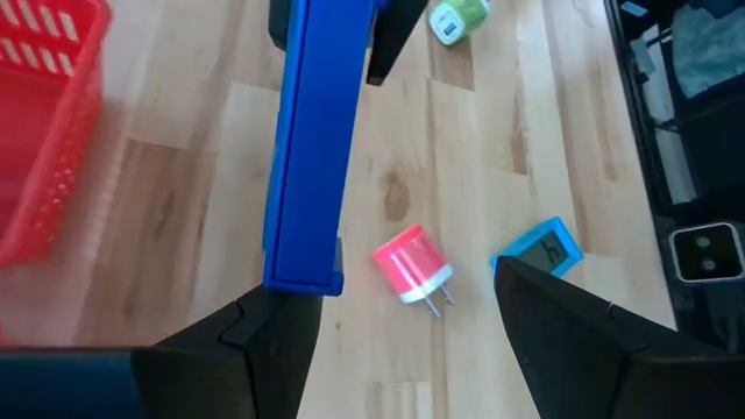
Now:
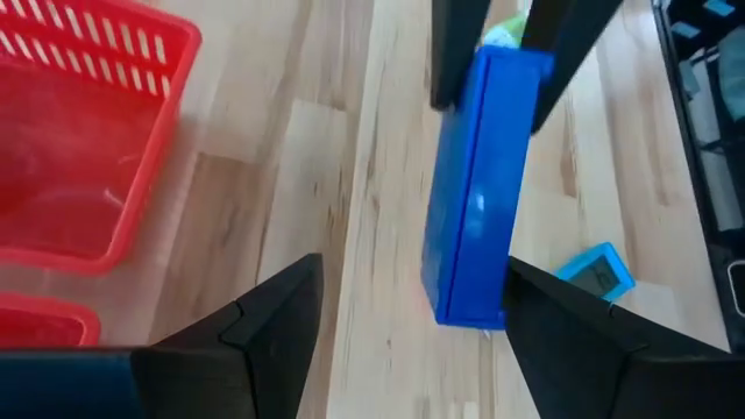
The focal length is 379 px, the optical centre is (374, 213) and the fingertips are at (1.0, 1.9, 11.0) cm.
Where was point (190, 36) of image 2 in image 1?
[97, 10]
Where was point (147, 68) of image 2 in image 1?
[57, 47]
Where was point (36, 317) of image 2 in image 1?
out of view
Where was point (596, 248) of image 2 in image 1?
[546, 223]
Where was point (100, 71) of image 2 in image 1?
[5, 52]
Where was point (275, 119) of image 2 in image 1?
[211, 102]
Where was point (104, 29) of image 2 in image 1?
[0, 4]
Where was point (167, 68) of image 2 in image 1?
[76, 45]
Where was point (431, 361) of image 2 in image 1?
[382, 344]
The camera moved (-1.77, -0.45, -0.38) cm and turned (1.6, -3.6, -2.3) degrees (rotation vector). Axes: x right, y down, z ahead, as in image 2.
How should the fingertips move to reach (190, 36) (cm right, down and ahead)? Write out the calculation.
In image 1: (97, 10)
Lens distortion: small
Without the rotation = (97, 10) rotated by (-1.6, 3.6, 2.3) degrees = (143, 22)
Parallax in x = 143 - 190 = -47 px
Pixels from centre = 143 - 374 = -231 px
Depth = (focal length × move right - pixels from centre × move ahead) / parallax = (379 × (-1.77) - (-231) × (-0.38)) / (-47) = (-670.83 - 87.78) / (-47) = -758.61 / (-47) = 16.1 cm
Right of the camera = (x - centre x) × depth / focal length = (190 - 374) × 16.1 / 379 = -7.8 cm
Down from the camera = (y - centre y) × depth / focal length = (36 - 213) × 16.1 / 379 = -7.5 cm
Offset = (right, down, depth) - fingertips = (-7.8, -7.5, 16.1) - (1.0, 1.9, 11.0) = (-8.8, -9.4, 5.1) cm
Between the fingers? no
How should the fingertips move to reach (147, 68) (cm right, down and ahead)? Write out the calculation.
In image 1: (57, 47)
Lens distortion: small
Without the rotation = (57, 47) rotated by (-1.6, 3.6, 2.3) degrees = (105, 56)
Parallax in x = 105 - 147 = -42 px
Pixels from centre = 105 - 374 = -269 px
Depth = (focal length × move right - pixels from centre × move ahead) / parallax = (379 × (-1.77) - (-269) × (-0.38)) / (-42) = (-670.83 - 102.22) / (-42) = -773.05 / (-42) = 18.4 cm
Right of the camera ≈ -11.2 cm
Down from the camera ≈ -7.1 cm
Offset = (right, down, depth) - fingertips = (-11.2, -7.1, 18.4) - (1.0, 1.9, 11.0) = (-12.2, -9.0, 7.4) cm
Between the fingers? no
